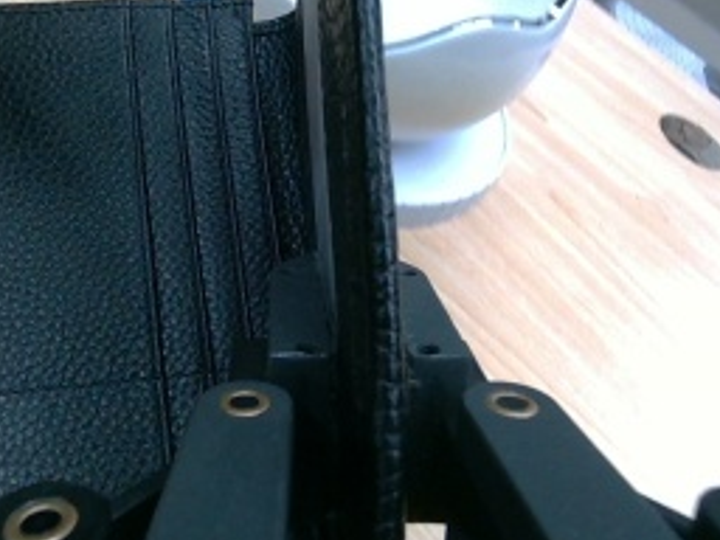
Question: Please tell me whether the point at 552,142 or the point at 40,40 is farther from the camera.
Answer: point at 552,142

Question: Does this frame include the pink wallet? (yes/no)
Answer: No.

Question: Locate the long wallet with one point.
Answer: 63,251

Question: Need to know how much deeper the point at 434,74 is than the point at 291,364. Give it in centimeters. Leave out the unit.
Answer: 12.2

